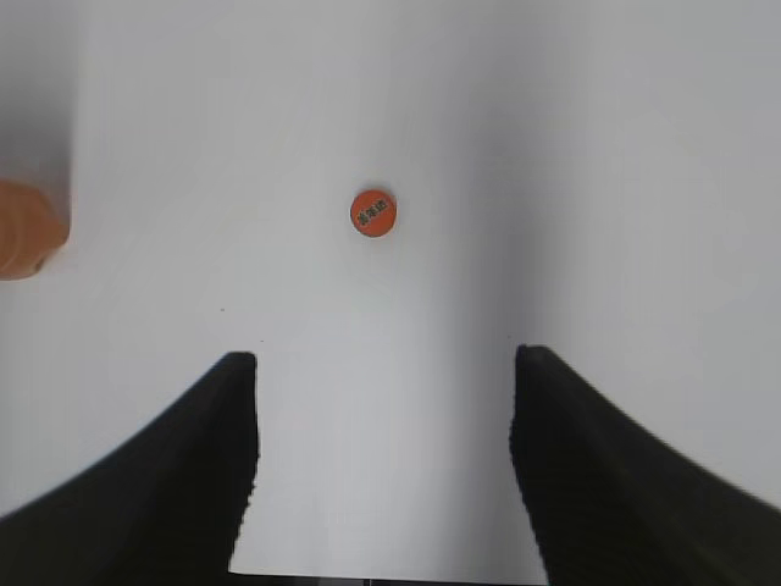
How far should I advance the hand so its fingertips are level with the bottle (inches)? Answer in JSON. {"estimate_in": 9.6}
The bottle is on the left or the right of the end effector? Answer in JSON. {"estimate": "left"}
